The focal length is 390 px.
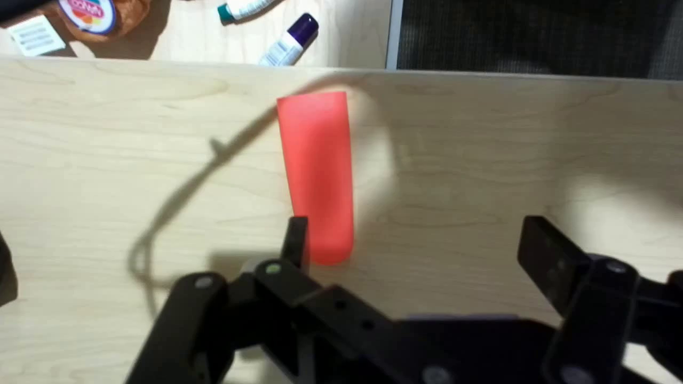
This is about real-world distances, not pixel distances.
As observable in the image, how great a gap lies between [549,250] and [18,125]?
319 mm

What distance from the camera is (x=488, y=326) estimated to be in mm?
95

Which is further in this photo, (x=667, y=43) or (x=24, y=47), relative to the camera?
(x=667, y=43)

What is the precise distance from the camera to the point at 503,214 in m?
0.257

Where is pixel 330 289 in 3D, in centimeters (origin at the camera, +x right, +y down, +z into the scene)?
(-0.3, 2.4, 9.8)

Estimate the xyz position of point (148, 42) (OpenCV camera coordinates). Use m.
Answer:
(-0.160, -0.123, 0.321)

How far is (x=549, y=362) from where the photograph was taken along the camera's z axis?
74 millimetres

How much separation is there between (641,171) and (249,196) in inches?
9.93

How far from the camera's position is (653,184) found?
250 millimetres

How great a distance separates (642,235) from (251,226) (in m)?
0.257

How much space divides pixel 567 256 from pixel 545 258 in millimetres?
14

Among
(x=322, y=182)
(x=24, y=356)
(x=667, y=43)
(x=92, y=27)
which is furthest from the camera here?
(x=667, y=43)

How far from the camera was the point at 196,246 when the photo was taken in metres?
0.268

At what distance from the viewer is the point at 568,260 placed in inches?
5.00

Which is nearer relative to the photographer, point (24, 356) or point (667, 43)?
point (24, 356)

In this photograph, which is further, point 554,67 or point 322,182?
point 554,67

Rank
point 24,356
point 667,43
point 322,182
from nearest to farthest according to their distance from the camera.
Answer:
1. point 322,182
2. point 24,356
3. point 667,43

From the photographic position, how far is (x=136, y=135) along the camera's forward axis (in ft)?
0.846

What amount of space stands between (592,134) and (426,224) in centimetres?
11.7

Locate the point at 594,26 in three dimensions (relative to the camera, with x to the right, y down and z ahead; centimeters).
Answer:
(61.8, -41.0, 96.6)

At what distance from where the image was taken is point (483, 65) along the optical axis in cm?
99.3

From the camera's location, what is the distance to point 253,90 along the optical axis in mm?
251

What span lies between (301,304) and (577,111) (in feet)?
0.757
